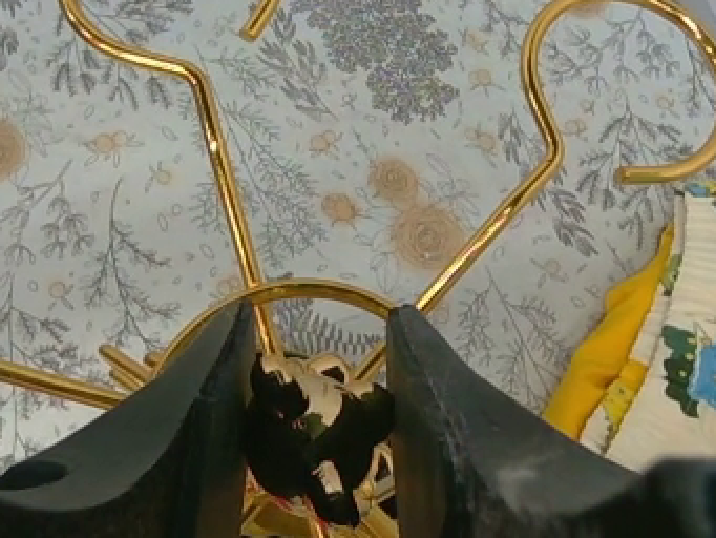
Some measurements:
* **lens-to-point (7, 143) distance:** 47.7 cm
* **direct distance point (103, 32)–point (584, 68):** 31.7 cm
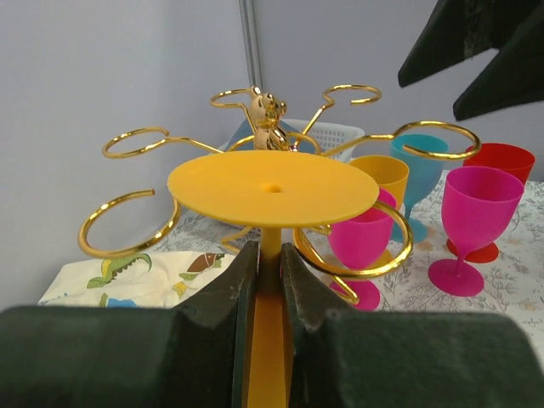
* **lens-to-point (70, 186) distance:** 50.8 cm
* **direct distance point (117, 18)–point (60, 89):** 15.6 cm
